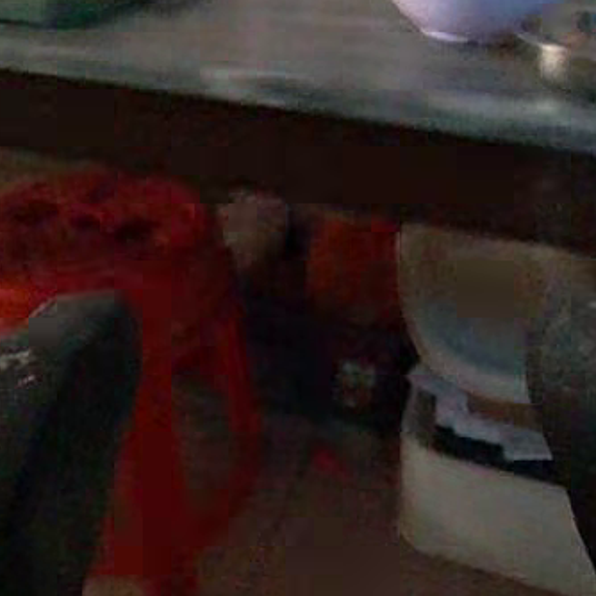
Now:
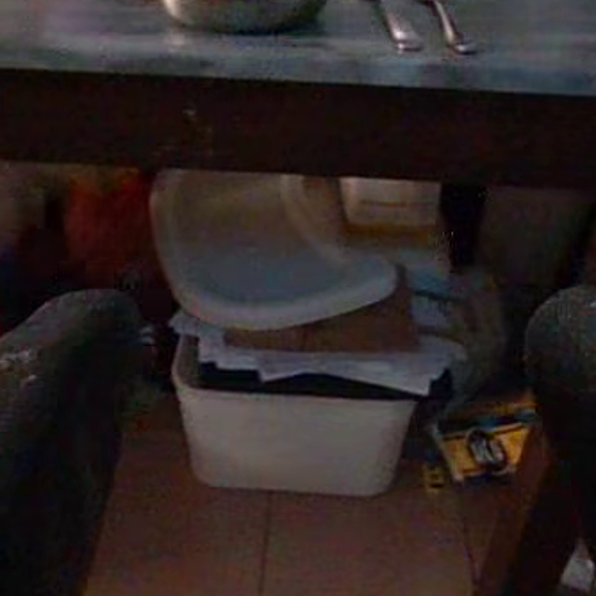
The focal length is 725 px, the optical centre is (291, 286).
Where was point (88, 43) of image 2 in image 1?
[460, 102]
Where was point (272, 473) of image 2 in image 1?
[484, 552]
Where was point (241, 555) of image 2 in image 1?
out of view
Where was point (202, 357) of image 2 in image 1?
[439, 419]
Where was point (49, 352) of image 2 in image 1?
on the gripper
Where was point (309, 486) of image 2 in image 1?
[520, 573]
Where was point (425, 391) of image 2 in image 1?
out of view
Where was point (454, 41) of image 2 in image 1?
out of view
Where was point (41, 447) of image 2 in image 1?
on the gripper
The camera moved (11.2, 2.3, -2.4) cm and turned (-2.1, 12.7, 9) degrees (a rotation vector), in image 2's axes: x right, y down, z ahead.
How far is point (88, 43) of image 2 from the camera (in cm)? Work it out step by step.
Same point in image 1: (460, 102)
Lens distortion: small
With the camera's turn undone = (460, 102) rotated by (2.1, -12.7, -9) degrees = (266, 66)
Disparity in x = 266 − 88 = 178 px
Pixels from centre = 266 − 291 = -25 px
Depth = (focal length × move right − pixels from centre × move ahead) ÷ disparity = (725 × 11.2 − (-25) × (-2.4)) ÷ 178 = (8120 − 60) ÷ 178 = 8060 ÷ 178 = 45.3 cm
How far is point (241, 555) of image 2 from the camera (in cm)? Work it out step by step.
Same point in image 1: out of view, so can't triangulate
Depth ≈ 90.7 cm
